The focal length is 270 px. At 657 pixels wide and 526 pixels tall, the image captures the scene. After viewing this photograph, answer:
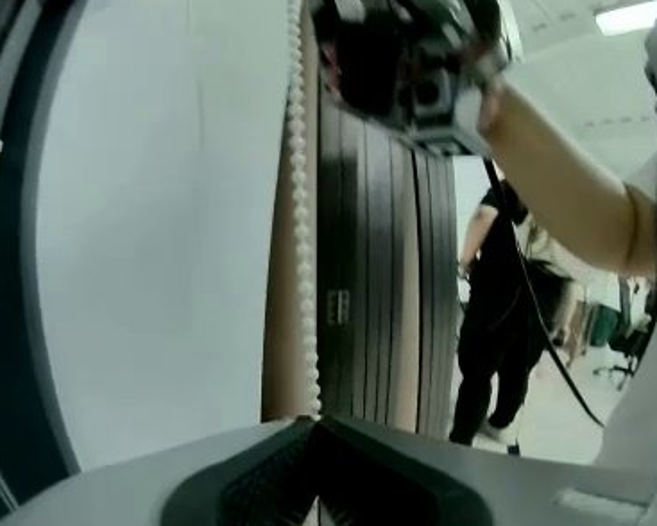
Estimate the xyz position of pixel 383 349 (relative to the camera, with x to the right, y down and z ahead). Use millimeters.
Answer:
(123, 187, 565)

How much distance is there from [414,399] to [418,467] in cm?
66.9

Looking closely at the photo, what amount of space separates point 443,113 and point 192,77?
0.795 feet

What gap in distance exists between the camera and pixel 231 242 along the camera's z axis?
267 millimetres

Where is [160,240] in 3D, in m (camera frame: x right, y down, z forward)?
(-0.159, -0.024, 0.231)

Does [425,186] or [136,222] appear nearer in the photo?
[136,222]

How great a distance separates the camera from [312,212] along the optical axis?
35.9cm

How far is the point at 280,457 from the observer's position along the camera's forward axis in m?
0.07

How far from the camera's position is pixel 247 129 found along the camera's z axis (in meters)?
0.27

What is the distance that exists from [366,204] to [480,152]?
0.31 m

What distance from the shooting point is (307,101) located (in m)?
0.35

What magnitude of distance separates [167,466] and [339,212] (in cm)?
35.4

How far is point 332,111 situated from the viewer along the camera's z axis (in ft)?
1.19

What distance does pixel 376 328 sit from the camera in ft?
1.80

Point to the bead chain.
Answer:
(303,194)

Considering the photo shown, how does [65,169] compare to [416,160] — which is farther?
[416,160]

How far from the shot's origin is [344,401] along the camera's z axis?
399mm

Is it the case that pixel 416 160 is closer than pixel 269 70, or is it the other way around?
pixel 269 70
